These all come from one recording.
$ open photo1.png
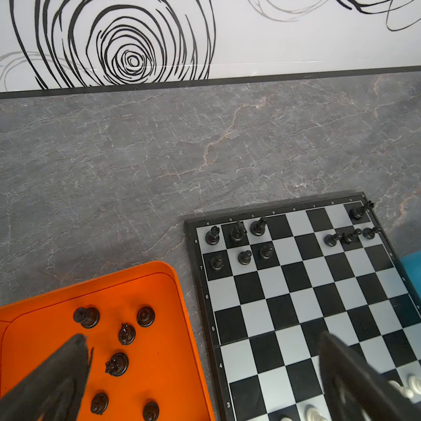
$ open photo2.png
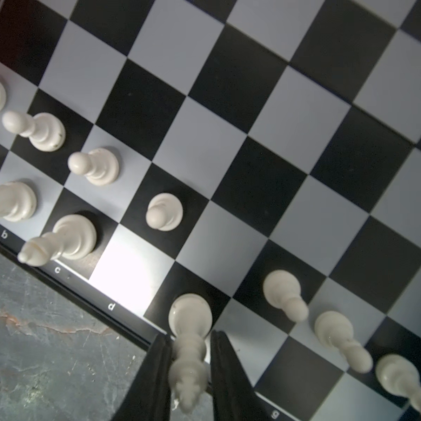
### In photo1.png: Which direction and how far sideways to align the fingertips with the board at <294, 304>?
right 10.8 cm

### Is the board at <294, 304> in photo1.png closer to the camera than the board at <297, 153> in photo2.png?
no

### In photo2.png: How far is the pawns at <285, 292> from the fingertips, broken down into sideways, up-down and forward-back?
right 4.2 cm, up 1.3 cm, forward 1.2 cm

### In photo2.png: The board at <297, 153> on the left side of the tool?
no

